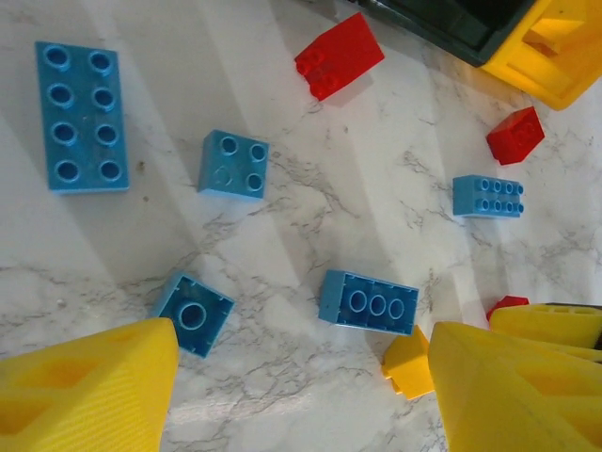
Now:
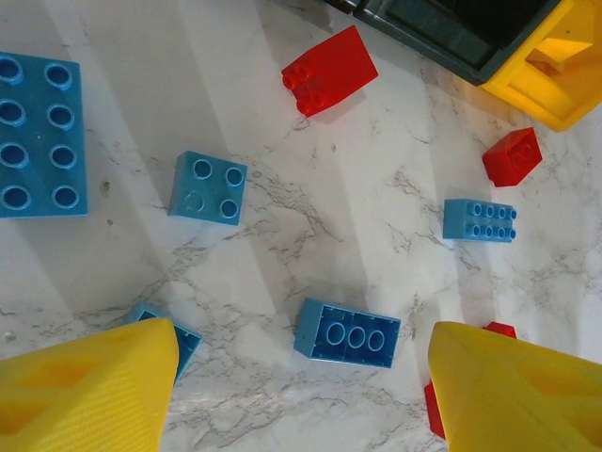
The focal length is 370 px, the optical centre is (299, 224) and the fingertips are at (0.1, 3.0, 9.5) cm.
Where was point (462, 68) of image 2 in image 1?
[462, 50]
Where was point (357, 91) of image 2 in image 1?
[365, 72]
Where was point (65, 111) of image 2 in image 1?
[107, 94]
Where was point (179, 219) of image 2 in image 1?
[207, 196]
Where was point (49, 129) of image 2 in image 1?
[94, 110]
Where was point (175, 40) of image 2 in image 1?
[197, 32]
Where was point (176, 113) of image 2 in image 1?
[201, 98]
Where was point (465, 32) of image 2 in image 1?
[463, 15]
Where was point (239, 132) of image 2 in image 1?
[258, 115]
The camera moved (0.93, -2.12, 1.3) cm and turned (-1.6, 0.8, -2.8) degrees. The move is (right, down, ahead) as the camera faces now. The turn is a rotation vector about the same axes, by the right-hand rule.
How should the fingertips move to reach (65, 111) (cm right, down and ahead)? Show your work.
In image 1: (107, 94)
Lens distortion: small
Without the rotation = (107, 94) rotated by (1.6, -0.8, 2.8) degrees = (105, 72)
Disparity in x = 105 - 65 = 40 px
Pixels from centre = 105 - 299 = -194 px
Depth = (focal length · move right - pixels from centre · move ahead) / disparity = (370 · 0.93 - (-194) · 1.3) / 40 = (344.1 - (-252.2)) / 40 = 596.3 / 40 = 14.9 cm
Right of the camera ≈ -9.6 cm
Down from the camera ≈ -4.6 cm
From the fingertips = (right, down, depth) - fingertips = (-9.6, -4.6, 14.9) - (0.1, 3.0, 9.5) = (-9.7, -7.6, 5.4) cm
Between the fingers? no
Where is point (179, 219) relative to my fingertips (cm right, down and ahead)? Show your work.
In image 1: (207, 196)
Lens distortion: small
Without the rotation = (207, 196) rotated by (1.6, -0.8, 2.8) degrees = (203, 181)
Disparity in y = 181 - 219 = -38 px
Pixels from centre = 181 - 224 = -43 px
Depth = (focal length · move down - pixels from centre · move ahead) / disparity = (370 · (-2.12) - (-43) · 1.3) / (-38) = (-784.4 - (-55.9)) / (-38) = -728.5 / (-38) = 19.2 cm
Right of the camera = (x - centre x) · depth / focal length = (179 - 299) · 19.2 / 370 = -6.2 cm
Down from the camera = (y - centre y) · depth / focal length = (219 - 224) · 19.2 / 370 = -0.3 cm
From the fingertips = (right, down, depth) - fingertips = (-6.2, -0.3, 19.2) - (0.1, 3.0, 9.5) = (-6.3, -3.3, 9.7) cm
Between the fingers? no
